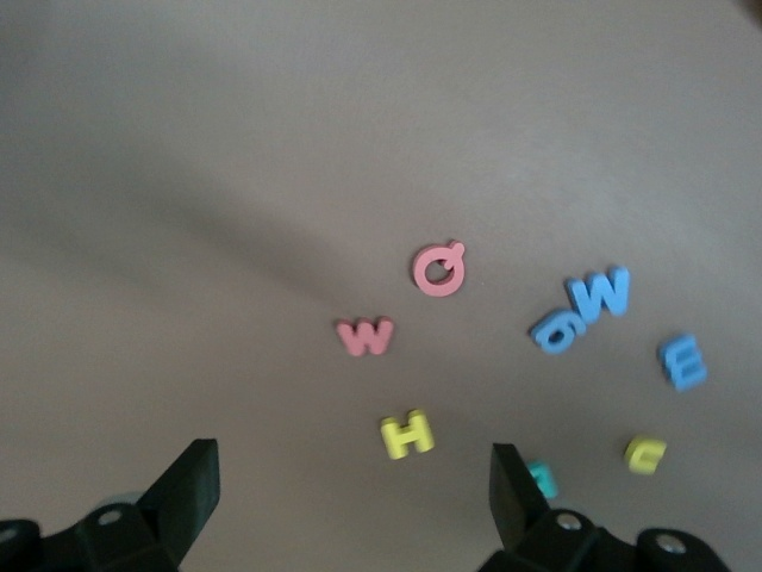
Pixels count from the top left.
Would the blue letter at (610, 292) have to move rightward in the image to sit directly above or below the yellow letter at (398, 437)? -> no
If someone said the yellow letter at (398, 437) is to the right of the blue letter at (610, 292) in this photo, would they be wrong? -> yes
